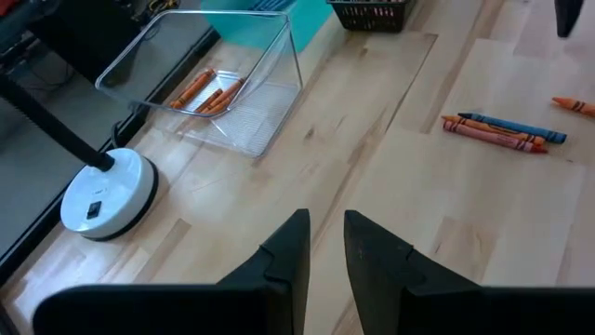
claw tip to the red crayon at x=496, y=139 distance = 25.9 cm
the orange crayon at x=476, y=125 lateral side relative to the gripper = Right
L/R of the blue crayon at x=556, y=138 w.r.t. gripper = Right
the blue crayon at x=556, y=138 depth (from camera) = 27.2 cm
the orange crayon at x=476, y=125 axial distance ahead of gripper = 20.3 cm
